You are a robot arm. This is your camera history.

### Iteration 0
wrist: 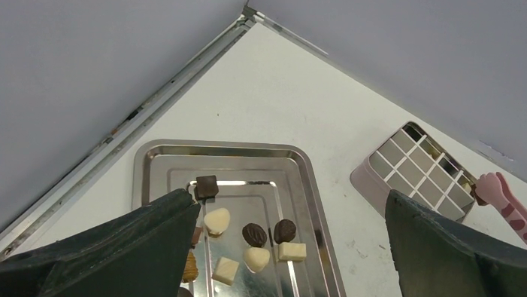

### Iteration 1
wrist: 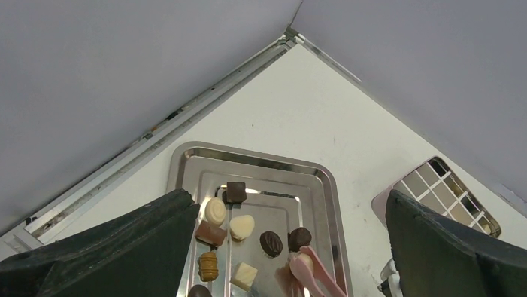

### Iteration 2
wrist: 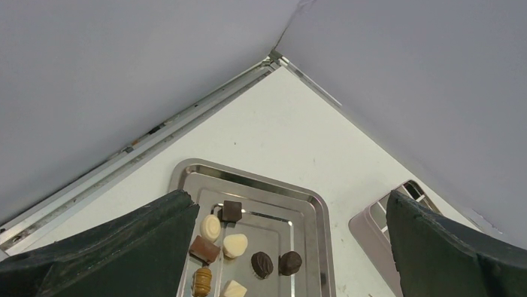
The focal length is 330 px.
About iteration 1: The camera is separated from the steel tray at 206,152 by 48cm.
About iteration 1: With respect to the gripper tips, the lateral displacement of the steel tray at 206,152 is 13cm left.
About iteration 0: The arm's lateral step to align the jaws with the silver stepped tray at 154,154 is 20cm left.
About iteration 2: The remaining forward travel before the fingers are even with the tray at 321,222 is 18cm.
